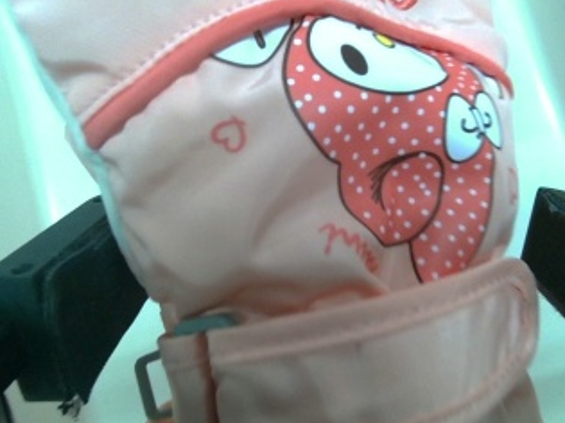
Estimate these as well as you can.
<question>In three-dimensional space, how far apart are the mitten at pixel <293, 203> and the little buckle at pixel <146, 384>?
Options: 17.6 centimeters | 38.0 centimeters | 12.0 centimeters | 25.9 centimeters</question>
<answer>12.0 centimeters</answer>
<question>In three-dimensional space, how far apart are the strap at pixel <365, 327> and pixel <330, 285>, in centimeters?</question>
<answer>0.7 centimeters.</answer>
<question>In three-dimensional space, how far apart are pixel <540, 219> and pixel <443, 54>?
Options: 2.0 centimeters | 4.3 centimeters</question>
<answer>4.3 centimeters</answer>
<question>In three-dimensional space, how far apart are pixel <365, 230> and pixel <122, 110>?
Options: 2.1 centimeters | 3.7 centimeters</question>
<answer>3.7 centimeters</answer>
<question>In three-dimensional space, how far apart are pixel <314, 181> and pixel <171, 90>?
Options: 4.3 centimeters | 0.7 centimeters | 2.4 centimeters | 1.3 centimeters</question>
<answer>2.4 centimeters</answer>
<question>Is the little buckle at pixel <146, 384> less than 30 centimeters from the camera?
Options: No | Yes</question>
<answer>Yes</answer>
